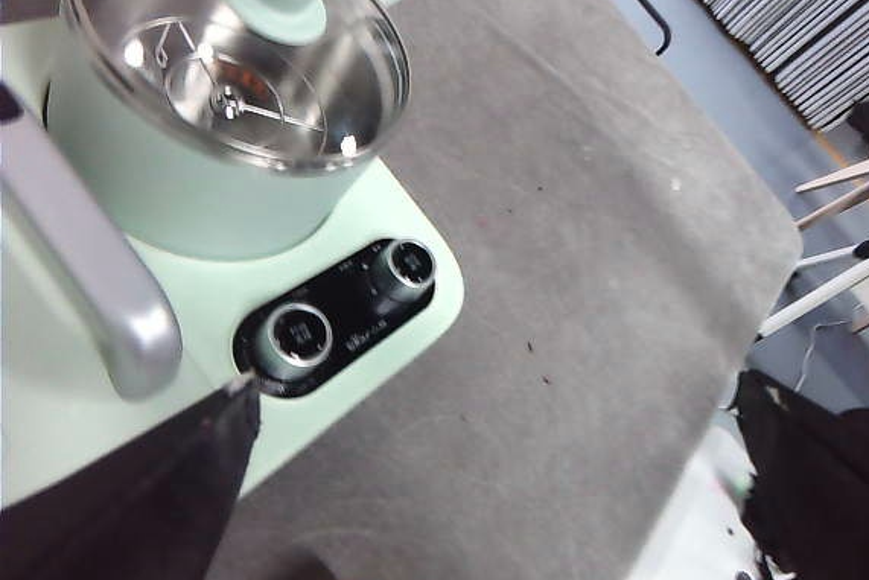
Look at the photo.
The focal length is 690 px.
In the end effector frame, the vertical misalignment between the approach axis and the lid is 4.8 centimetres up.
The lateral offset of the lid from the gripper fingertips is 12.4 centimetres to the left.
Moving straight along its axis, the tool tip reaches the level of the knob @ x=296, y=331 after 19.5 centimetres.
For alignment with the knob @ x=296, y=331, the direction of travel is left.
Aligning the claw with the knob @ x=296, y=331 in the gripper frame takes 10.0 centimetres to the left and 9.5 centimetres down.
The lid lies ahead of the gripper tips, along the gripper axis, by 21.9 centimetres.
